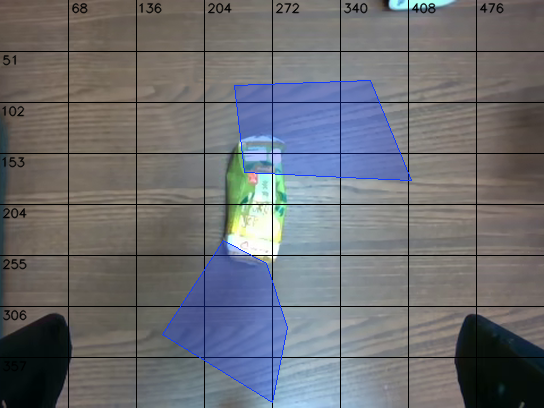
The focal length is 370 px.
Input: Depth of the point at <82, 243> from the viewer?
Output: 41.5 cm.
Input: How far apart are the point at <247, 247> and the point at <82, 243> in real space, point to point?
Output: 19.5 cm.
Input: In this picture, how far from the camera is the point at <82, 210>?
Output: 41.7 cm.
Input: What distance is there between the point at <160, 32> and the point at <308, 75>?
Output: 18.6 cm.
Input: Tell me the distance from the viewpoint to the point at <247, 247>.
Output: 39.2 cm.
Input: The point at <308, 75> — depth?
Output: 44.8 cm.
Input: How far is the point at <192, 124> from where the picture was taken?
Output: 43.3 cm.
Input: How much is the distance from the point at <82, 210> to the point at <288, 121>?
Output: 26.3 cm.
